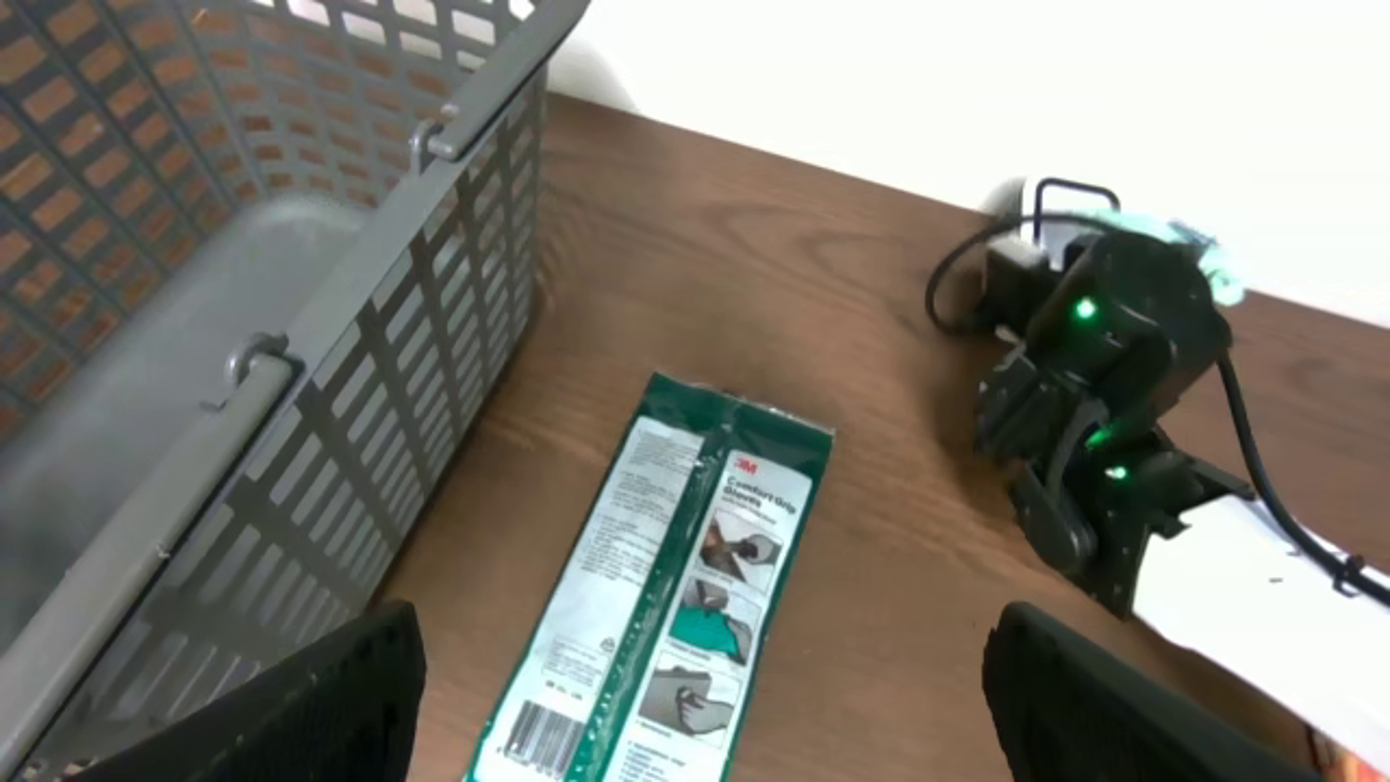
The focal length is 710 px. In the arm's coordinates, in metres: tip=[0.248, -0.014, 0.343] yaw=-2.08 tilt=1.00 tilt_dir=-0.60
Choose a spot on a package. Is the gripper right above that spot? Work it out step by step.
Package: at (630, 687)
Where the gripper would land: (601, 769)
Error right in the picture ≈ 0.013 m
Error up in the picture ≈ 0.043 m
Picture right, in the arm's axes = (cos(yaw), sin(yaw)) = (cos(-2.08), sin(-2.08)) = (-0.487, -0.873)
Picture up, in the arm's axes = (-sin(yaw), cos(yaw)) = (0.873, -0.487)
Move = error right * picture right + error up * picture up = 0.013 * (-0.487, -0.873) + 0.043 * (0.873, -0.487) = (0.031, -0.032) m
Goal = tip + move = (0.248, -0.014) + (0.031, -0.032) = (0.279, -0.046) m
Length of the move = sqrt(0.031^2 + (-0.032)^2) = 0.045 m
Lined up (within 0.02 m)? 0.045 >= 0.02, so no
